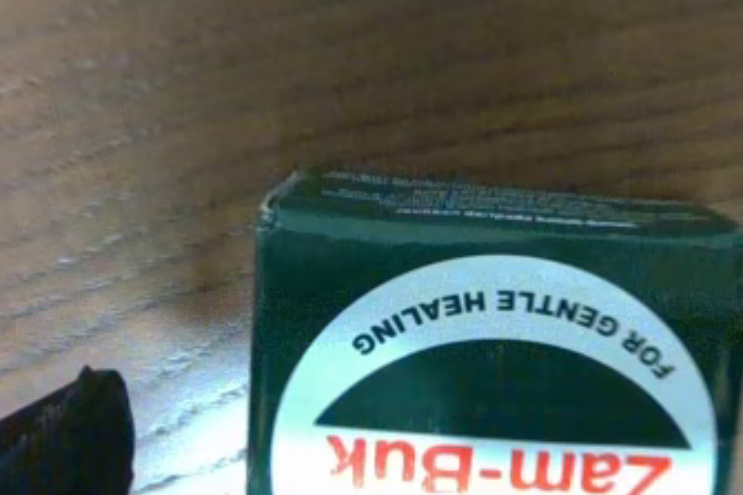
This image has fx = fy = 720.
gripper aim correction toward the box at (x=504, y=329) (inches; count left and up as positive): -0.2, 0.7
